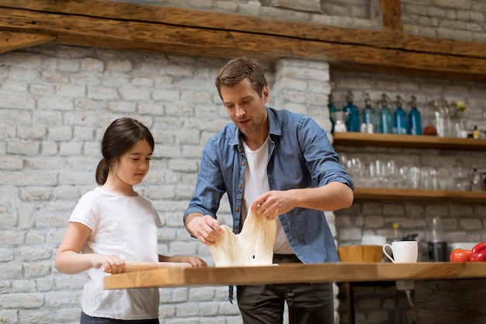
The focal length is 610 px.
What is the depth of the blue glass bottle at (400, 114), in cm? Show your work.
Edges: (400, 96), (399, 134)
Real span ≈ 30.8 cm
Span in pixels = √((400 - 399)² + (134 - 96)²) = 38 px
Depth = focal length · real span / span in pixels = 610 · 30.8 / 38 = 494.4 cm
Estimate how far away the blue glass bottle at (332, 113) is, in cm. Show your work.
Edges: (329, 94), (333, 131)
Real span ≈ 29.4 cm
Span in pixels = √((333 - 329)² + (131 - 94)²) = 37 px
Depth = focal length · real span / span in pixels = 610 · 29.4 / 37 = 484.7 cm
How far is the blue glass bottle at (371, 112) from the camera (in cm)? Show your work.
Edges: (366, 92), (372, 133)
Real span ≈ 32.6 cm
Span in pixels = √((372 - 366)² + (133 - 92)²) = 41 px
Depth = focal length · real span / span in pixels = 610 · 32.6 / 41 = 485.0 cm
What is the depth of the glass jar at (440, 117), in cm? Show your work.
Edges: (437, 99), (447, 136)
Real span ≈ 31.8 cm
Span in pixels = √((447 - 437)² + (136 - 99)²) = 38 px
Depth = focal length · real span / span in pixels = 610 · 31.8 / 38 = 510.5 cm
